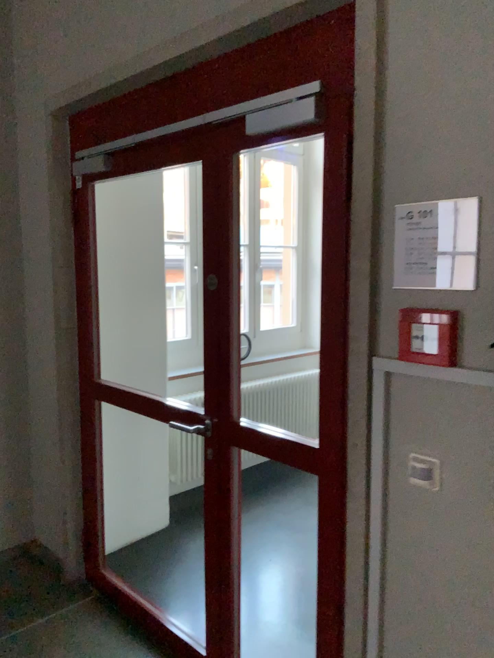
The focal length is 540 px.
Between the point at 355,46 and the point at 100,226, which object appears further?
the point at 100,226

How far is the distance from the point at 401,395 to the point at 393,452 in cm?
16

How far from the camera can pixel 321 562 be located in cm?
172

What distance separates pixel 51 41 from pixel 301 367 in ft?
10.0

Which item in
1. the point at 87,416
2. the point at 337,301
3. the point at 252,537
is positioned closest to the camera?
the point at 337,301

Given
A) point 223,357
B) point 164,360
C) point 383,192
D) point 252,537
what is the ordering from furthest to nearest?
1. point 164,360
2. point 252,537
3. point 223,357
4. point 383,192

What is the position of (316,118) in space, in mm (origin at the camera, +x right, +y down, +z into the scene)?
(206, -596, 1593)

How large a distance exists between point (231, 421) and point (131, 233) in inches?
61.9

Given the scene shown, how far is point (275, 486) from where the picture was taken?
13.1 feet

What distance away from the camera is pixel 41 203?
293 cm

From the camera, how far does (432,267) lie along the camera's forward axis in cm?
134

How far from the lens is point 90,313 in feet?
8.89

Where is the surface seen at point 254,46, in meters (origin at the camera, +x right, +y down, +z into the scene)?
(0.03, -0.90, 1.78)

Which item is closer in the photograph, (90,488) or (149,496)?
(90,488)

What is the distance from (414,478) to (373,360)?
323 mm

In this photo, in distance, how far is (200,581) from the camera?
278 centimetres

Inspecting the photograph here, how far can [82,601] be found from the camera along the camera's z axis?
272 centimetres

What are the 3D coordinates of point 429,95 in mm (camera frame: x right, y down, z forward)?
(441, -545, 1308)

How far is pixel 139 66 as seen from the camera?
2111 mm

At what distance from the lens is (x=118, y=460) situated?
3188 mm

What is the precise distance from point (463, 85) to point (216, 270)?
98cm

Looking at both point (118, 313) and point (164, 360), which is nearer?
point (118, 313)

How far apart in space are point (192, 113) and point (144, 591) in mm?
2296
